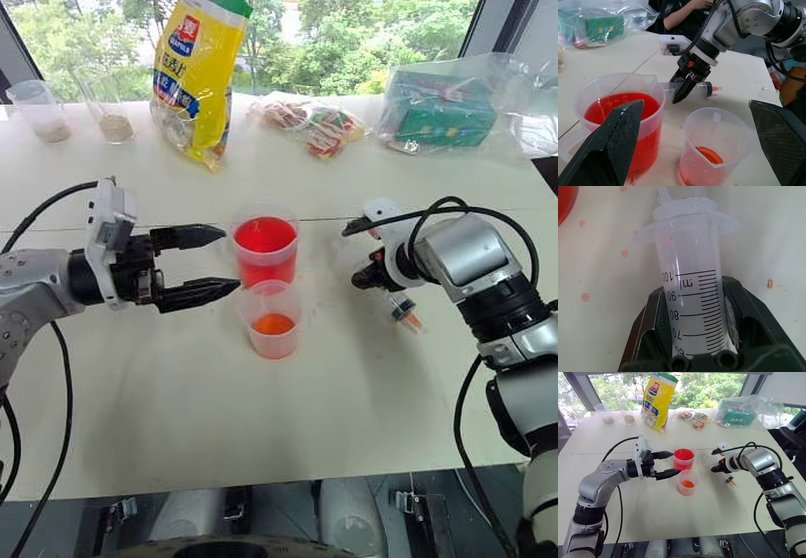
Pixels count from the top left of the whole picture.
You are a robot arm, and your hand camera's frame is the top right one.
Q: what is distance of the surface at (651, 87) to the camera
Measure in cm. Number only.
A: 19.7
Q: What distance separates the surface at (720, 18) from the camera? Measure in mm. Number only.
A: 241
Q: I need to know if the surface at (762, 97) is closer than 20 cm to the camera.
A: No.
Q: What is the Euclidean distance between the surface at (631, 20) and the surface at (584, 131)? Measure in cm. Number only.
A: 53.1
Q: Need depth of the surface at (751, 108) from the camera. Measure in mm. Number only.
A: 100
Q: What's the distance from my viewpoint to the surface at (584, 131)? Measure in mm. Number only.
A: 140
